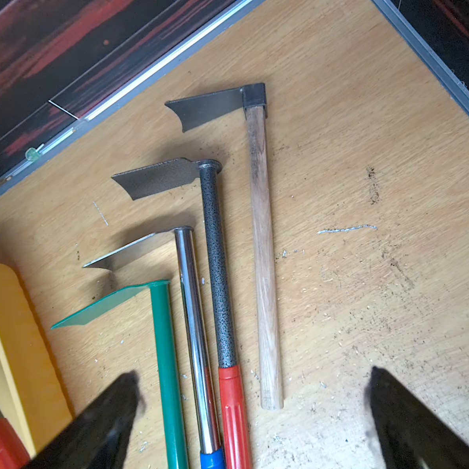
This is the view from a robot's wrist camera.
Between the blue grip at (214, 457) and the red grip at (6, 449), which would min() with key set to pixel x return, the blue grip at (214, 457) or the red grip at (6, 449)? the red grip
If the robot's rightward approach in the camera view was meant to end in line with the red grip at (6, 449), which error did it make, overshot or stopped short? overshot
